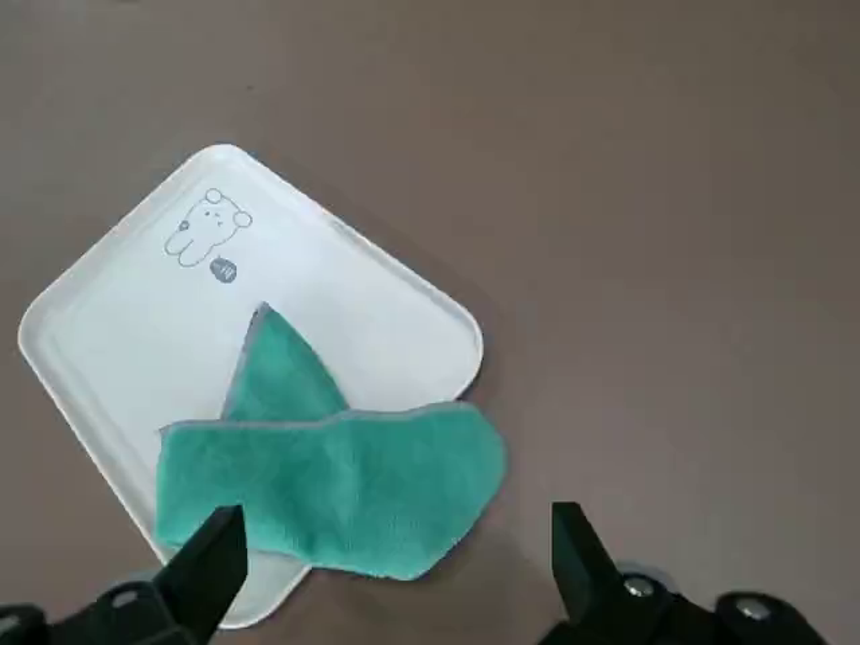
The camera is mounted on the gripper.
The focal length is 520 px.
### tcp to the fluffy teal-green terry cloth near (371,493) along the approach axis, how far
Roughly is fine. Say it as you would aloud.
Ten centimetres.

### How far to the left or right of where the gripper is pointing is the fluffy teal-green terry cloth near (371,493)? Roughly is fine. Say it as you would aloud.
Left two centimetres.

